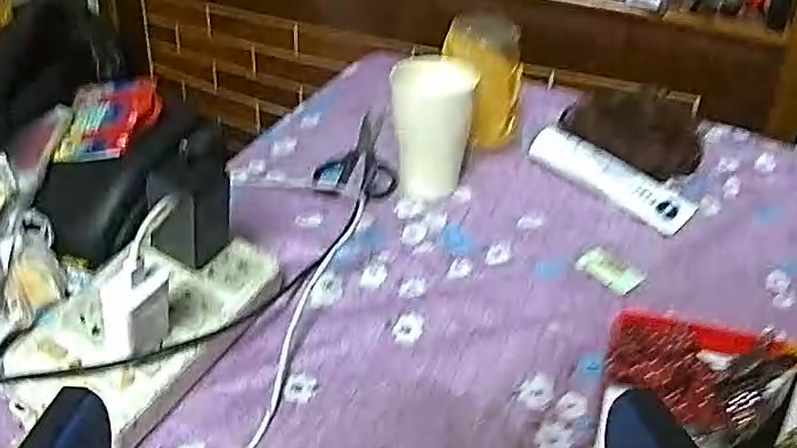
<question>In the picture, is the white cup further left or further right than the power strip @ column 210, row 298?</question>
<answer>right</answer>
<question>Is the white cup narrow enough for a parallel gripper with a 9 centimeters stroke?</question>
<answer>yes</answer>
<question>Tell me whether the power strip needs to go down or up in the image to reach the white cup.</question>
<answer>up</answer>
